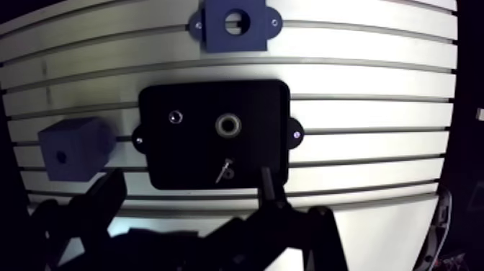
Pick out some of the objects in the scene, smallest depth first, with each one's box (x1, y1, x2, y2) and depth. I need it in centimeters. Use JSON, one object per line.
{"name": "blue block with hole", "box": [188, 0, 283, 53], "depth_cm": 31.4}
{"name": "blue block with hole", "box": [38, 117, 115, 182], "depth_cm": 31.7}
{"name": "metal ring", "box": [215, 113, 241, 138], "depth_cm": 36.2}

